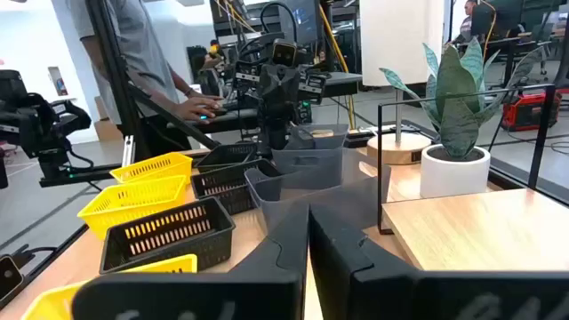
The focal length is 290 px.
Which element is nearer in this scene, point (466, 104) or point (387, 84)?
point (466, 104)

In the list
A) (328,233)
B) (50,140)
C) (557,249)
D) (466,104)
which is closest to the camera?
(328,233)

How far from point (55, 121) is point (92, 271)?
1.619ft

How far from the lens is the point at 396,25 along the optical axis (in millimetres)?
504

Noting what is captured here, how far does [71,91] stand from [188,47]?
1591 mm

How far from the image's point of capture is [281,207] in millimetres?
361

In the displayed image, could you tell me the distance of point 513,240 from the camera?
11.80 inches

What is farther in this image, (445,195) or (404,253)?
(445,195)

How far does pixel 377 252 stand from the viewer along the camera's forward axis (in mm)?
66

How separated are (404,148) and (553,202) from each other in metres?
0.288

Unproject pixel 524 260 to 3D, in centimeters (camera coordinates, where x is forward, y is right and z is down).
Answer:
(27.2, 23.1, 9.5)

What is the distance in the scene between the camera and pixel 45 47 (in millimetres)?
3414

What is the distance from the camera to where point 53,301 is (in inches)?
10.82

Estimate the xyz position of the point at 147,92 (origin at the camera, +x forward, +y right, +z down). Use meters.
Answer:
(0.699, -0.328, -0.168)

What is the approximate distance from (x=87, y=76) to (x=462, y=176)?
168.11 inches

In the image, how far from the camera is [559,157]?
250.1 centimetres

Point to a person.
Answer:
[142,53]

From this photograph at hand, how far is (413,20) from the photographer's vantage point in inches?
19.15
